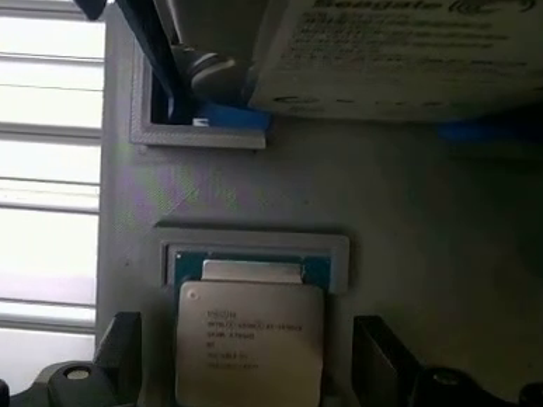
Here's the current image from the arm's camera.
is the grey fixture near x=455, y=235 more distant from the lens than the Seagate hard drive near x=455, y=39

yes

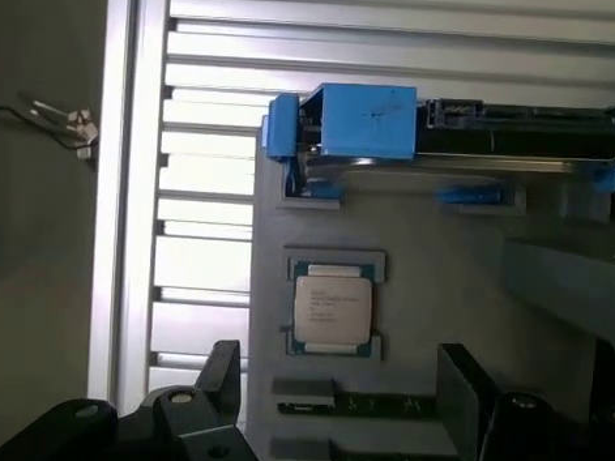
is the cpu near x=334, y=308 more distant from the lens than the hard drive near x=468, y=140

yes

